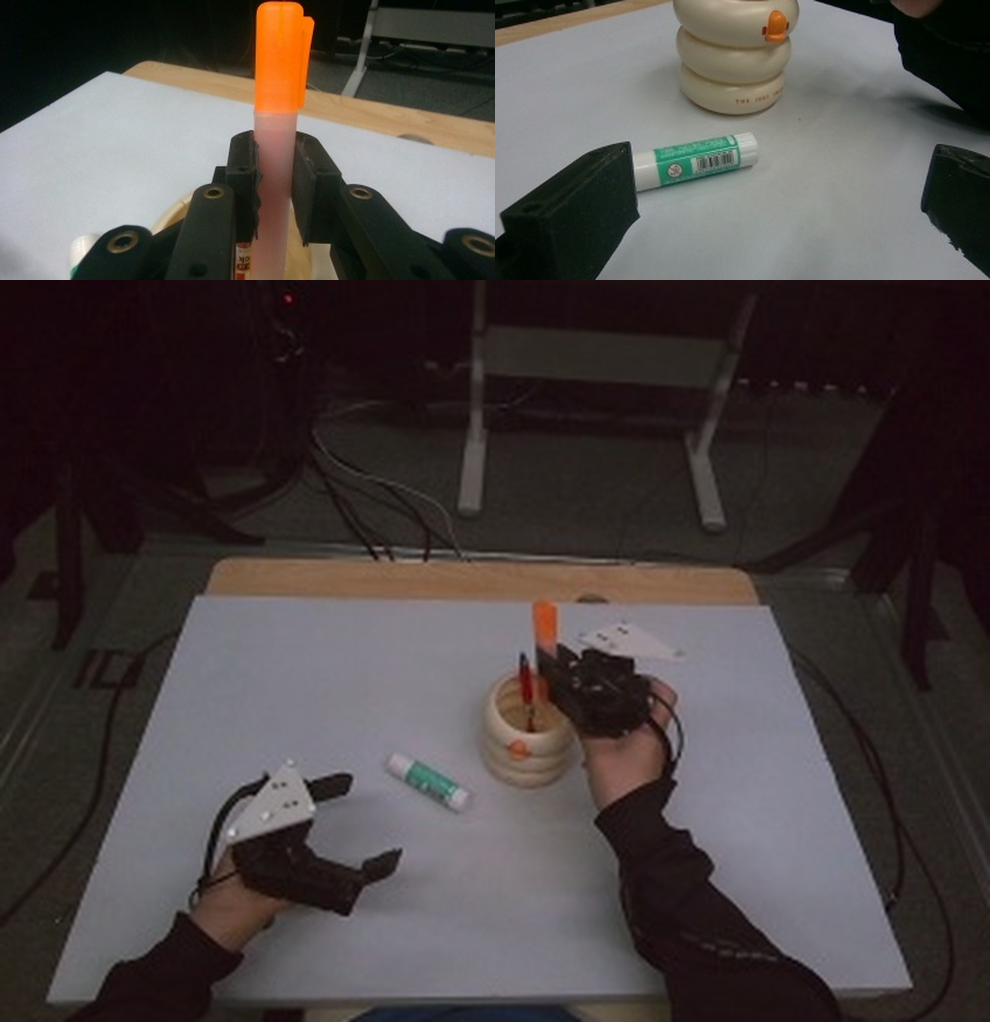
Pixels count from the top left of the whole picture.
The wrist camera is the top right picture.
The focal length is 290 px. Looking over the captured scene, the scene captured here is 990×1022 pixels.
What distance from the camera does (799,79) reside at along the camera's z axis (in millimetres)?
331

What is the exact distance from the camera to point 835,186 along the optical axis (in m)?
0.22

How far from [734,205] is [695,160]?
0.04 m

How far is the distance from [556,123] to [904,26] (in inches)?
12.24

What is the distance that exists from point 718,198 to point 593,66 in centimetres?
21.7

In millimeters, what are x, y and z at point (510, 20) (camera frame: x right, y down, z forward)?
(-1324, -682, 1710)

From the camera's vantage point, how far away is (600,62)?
1.058ft

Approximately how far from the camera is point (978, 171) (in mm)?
68

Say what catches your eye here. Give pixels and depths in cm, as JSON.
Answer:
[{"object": "ringed holder", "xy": [735, 45], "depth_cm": 22.2}, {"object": "glue stick", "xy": [695, 160], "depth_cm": 19.6}]

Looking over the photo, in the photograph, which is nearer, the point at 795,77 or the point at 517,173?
the point at 517,173

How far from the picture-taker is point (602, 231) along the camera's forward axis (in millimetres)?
72

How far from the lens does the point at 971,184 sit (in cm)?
6.9

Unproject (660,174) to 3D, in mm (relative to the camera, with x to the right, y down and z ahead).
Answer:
(-53, 22, 189)

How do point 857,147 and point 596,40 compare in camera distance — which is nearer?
point 857,147

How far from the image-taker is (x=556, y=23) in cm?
43.2

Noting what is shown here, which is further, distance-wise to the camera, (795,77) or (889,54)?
(889,54)

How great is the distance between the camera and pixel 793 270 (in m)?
0.17

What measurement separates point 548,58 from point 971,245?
381 mm
